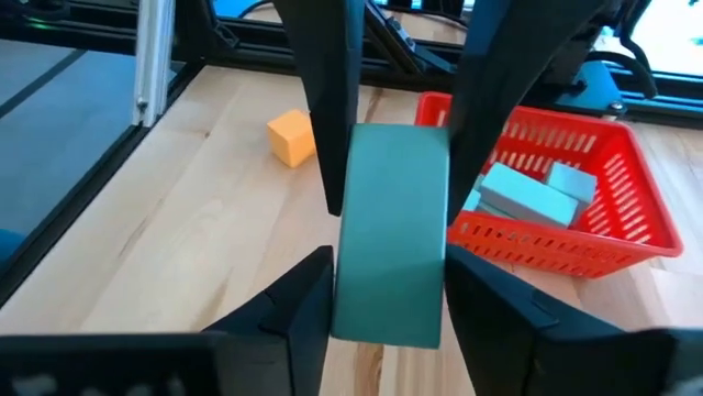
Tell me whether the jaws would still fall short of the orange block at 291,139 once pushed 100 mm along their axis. Yes.
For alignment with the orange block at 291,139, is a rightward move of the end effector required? No.
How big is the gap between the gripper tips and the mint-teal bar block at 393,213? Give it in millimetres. Approx. 21 mm.
